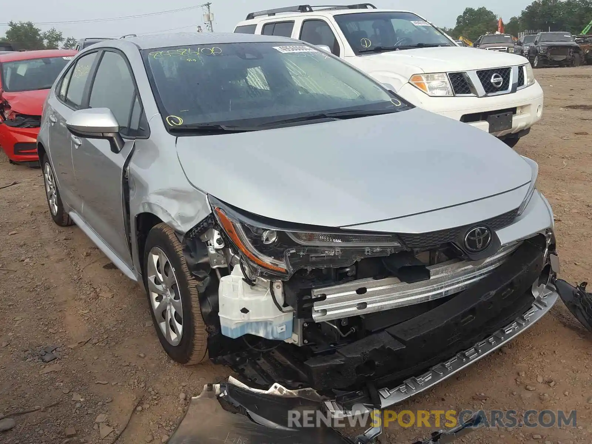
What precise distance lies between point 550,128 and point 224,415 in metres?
8.21

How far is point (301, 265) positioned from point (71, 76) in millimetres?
3280

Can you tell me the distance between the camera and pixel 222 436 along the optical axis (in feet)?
7.48

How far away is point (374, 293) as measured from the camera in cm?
223

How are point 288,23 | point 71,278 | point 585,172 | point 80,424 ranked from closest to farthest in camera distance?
point 80,424
point 71,278
point 585,172
point 288,23

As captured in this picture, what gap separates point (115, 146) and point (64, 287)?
148 cm

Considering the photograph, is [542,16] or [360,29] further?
[542,16]

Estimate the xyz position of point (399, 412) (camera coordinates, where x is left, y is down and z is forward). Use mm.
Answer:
(-488, 901, 2574)

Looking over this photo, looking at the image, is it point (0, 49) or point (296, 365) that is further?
point (0, 49)

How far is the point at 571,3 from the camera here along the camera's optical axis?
67.2 meters

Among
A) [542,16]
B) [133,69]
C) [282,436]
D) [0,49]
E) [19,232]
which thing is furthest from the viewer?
[542,16]

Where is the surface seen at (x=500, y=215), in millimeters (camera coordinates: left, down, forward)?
(-910, -29, 2426)

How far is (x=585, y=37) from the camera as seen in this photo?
25875 mm

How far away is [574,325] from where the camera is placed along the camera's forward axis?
3.21 meters

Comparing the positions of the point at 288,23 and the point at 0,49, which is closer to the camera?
the point at 288,23

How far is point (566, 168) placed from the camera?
21.2 feet

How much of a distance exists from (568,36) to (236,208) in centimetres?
2586

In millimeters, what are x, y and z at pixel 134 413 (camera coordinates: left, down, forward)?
(792, 939, 2674)

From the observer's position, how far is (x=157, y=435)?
8.28ft

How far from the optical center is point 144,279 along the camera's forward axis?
311 centimetres

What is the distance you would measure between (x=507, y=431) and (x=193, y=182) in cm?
180

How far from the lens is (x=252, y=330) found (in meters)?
2.26

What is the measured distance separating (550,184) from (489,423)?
4063 millimetres
